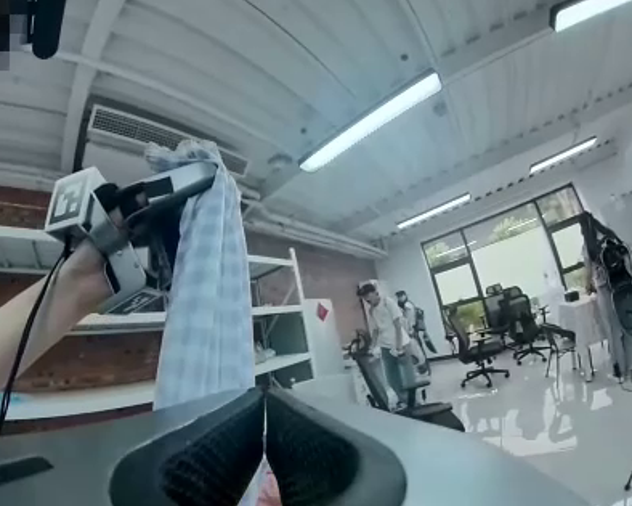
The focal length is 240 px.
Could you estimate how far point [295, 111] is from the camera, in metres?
That's 1.91 m.
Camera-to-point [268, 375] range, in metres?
I'd say 2.28 m.
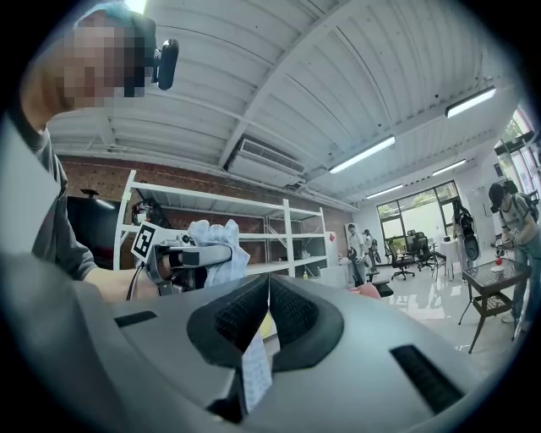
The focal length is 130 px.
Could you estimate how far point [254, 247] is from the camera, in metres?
That's 2.19 m.
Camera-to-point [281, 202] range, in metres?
I'd say 2.87 m.
